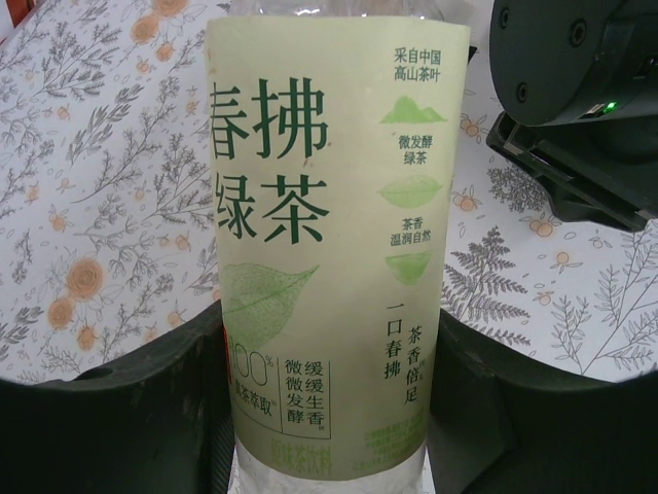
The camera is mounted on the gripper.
Q: I need the actual distance from the spot at (x=48, y=206) to the pale-labelled bottle at (x=329, y=247), not the on-screen one.
A: It's about 43.4 centimeters.
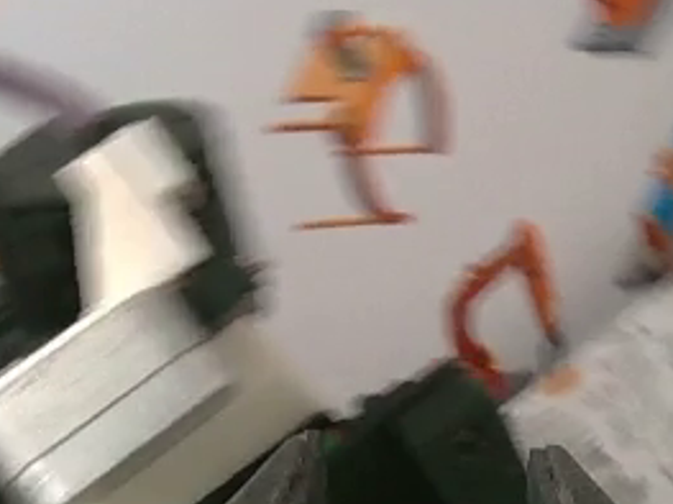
Q: I need the actual distance from the spot at (x=369, y=456) to the spot at (x=180, y=326), not the on-screen one.
A: It's about 6.0 centimeters.
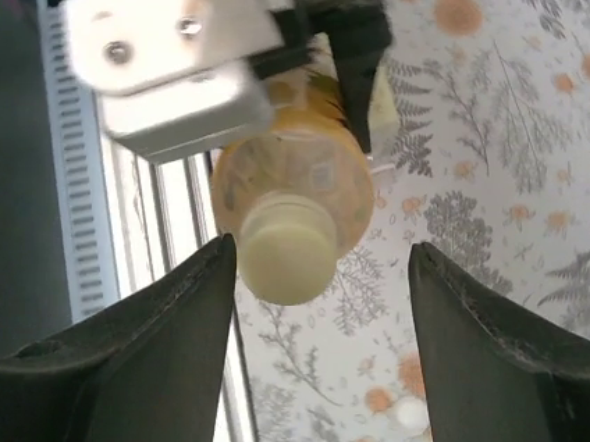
Q: I need the actual distance from the loose white cap at (x=409, y=412) to the spot at (x=429, y=142), not the on-screen one.
A: It's about 23.1 centimeters.
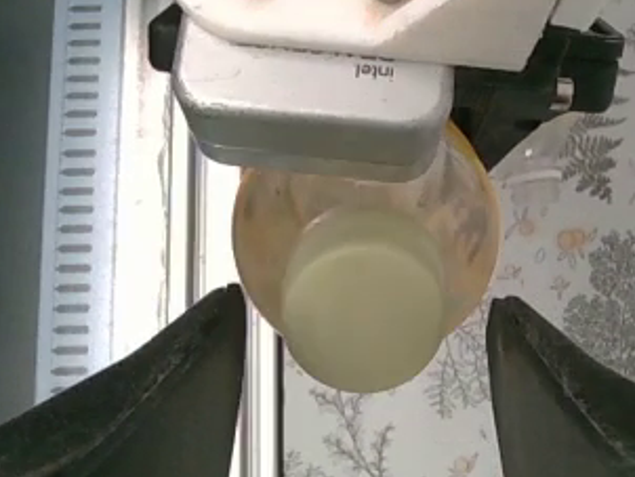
Q: I need the actual distance from the cap at (x=360, y=307) to the spot at (x=93, y=9), not the on-screen one.
A: It's about 40.1 centimeters.
